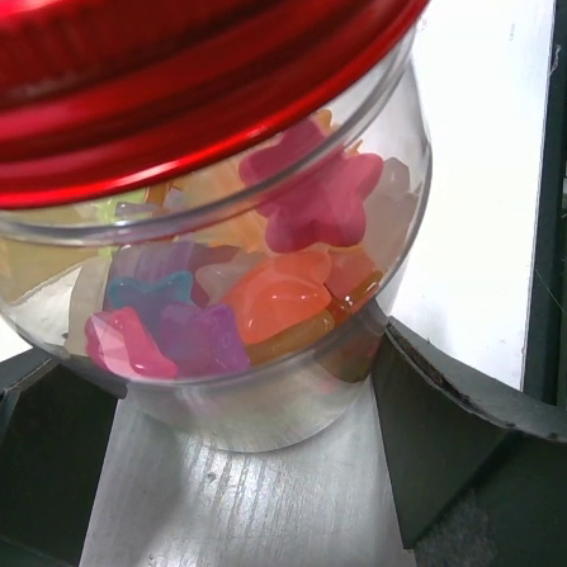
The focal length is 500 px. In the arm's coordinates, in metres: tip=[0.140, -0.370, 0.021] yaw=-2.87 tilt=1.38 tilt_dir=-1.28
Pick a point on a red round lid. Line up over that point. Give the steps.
Red round lid: pixel (28, 81)
Spot straight below the gripper: (251, 338)
Gap right in the picture ≈ -0.003 m
Gap up in the picture ≈ -0.022 m, ignoring height (the point only appears above the landing spot because of the viewpoint)
Picture right, in the arm's axes = (cos(yaw), sin(yaw)) = (cos(-2.87), sin(-2.87)) = (-0.963, -0.268)
Picture up, in the arm's axes = (-sin(yaw), cos(yaw)) = (0.268, -0.963)
Move = gap right × picture right + gap up × picture up = -0.003 × (-0.963, -0.268) + (-0.022) × (0.268, -0.963) = (-0.003, 0.022) m
Goal = tip + move = (0.140, -0.370) + (-0.003, 0.022) = (0.137, -0.348) m
Length of the move = √((-0.003)² + 0.022²) = 0.022 m
Lined up before moving (within 0.02 m)? 0.022 ≥ 0.02, so no
